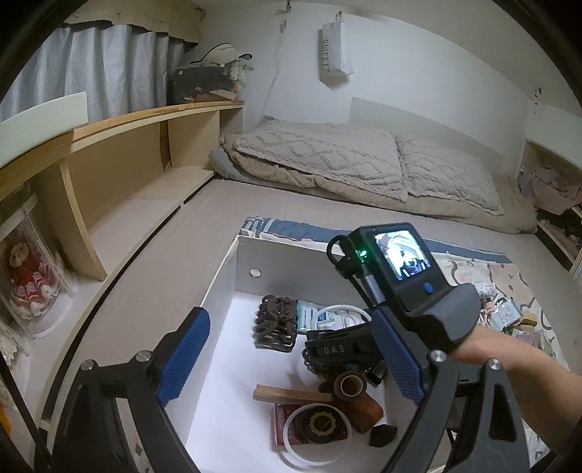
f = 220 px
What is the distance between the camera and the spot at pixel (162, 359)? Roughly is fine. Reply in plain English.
It's roughly 71 millimeters from the lens.

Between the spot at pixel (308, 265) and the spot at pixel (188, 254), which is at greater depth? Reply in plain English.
The spot at pixel (188, 254), by depth.

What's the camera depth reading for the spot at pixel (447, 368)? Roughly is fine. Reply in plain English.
That's 62 millimeters.

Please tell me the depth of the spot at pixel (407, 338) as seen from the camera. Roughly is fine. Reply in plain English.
That's 84 millimeters.

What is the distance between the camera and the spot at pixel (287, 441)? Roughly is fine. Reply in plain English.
The spot at pixel (287, 441) sits about 173 millimeters away.

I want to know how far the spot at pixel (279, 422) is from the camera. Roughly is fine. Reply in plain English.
194 millimeters, roughly.

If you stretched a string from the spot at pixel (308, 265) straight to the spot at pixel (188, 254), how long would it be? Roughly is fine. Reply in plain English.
It's about 274 millimeters.

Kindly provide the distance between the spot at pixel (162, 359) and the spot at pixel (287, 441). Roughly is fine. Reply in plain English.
Around 196 millimeters.

